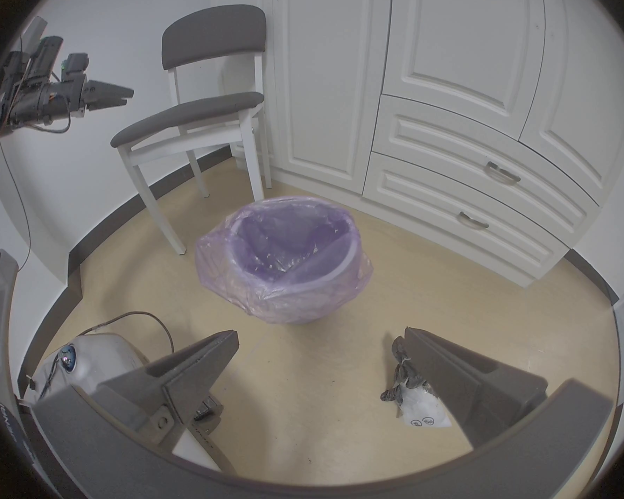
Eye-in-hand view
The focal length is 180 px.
Operator: Given the spot at x=339, y=343 and the spot at x=286, y=403, return the one farther from the camera.
Robot: the spot at x=339, y=343
Operator: Give an estimate of the distance between the spot at x=322, y=104 and the spot at x=339, y=343.
Robot: 71.7 cm
Operator: Which of these is closer to the viewer: the spot at x=233, y=116 or the spot at x=436, y=316?
Robot: the spot at x=233, y=116
Operator: i need the depth for the spot at x=417, y=202
Robot: 55.4 cm
Operator: How far is the spot at x=322, y=104 from where the picture was taken?
Robot: 50.2 cm
Operator: What's the camera depth reading for the spot at x=376, y=364?
Robot: 37.4 cm
Operator: I want to know how far the spot at x=436, y=316 is from the spot at x=417, y=202.
Robot: 37.0 cm
